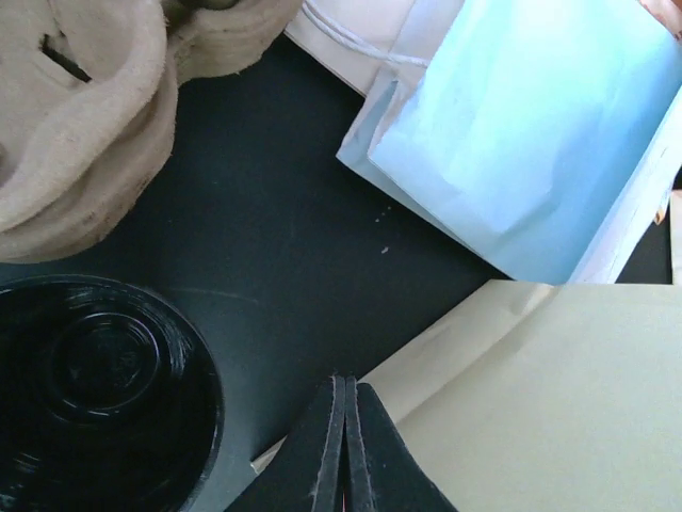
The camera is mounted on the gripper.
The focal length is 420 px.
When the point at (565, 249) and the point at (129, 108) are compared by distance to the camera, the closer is the point at (129, 108).
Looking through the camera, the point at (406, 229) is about 289 mm away.
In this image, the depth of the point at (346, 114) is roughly 273 mm.
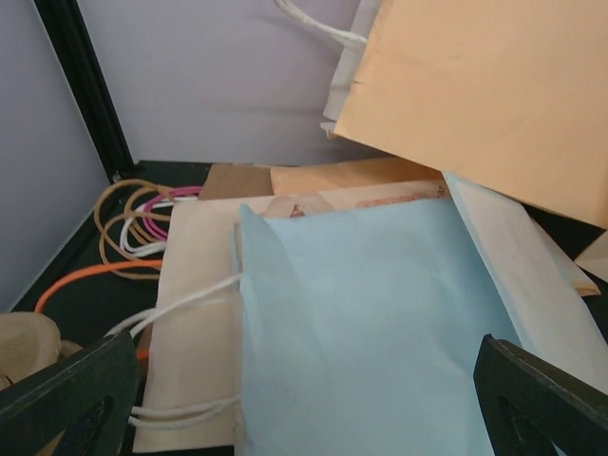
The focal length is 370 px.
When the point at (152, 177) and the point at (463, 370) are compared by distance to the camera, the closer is the point at (463, 370).
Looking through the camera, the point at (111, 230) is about 388 mm away.
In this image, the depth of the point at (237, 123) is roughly 486 mm.
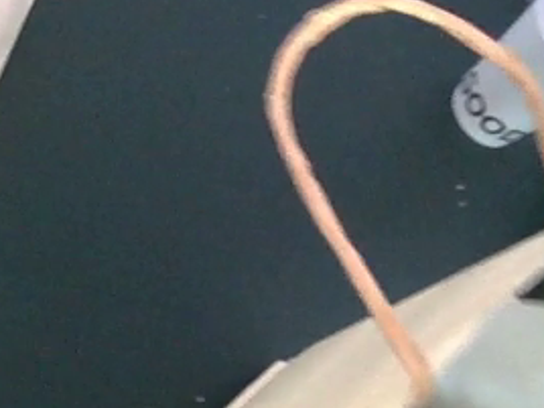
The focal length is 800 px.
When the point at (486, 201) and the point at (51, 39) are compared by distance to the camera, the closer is the point at (51, 39).
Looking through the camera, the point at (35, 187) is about 458 mm away.
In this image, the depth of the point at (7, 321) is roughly 418 mm.
